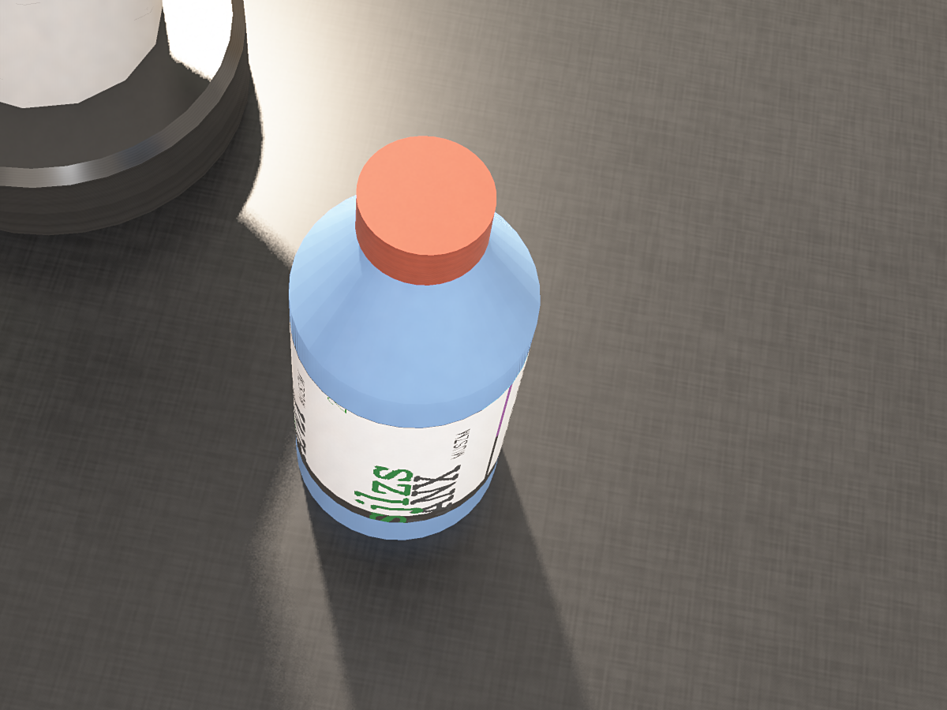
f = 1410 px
[INFO] the point at <653, 162> to the bottle seen at <409, 341> depth separation: 16.2 cm.
[INFO] the point at <351, 184> to the point at <318, 289> depth separation: 13.9 cm.
[INFO] the point at <277, 310> to the point at <396, 266> depth separation: 13.9 cm.
[INFO] viewer distance to the point at <933, 570>: 42.2 cm.
[INFO] est. distance the point at <396, 266> to the bottle seen at <409, 341>: 2.2 cm.
[INFO] distance from camera to the point at <665, 599>: 41.1 cm.
[INFO] true distance the point at <277, 310> to the point at <665, 599>: 14.7 cm.
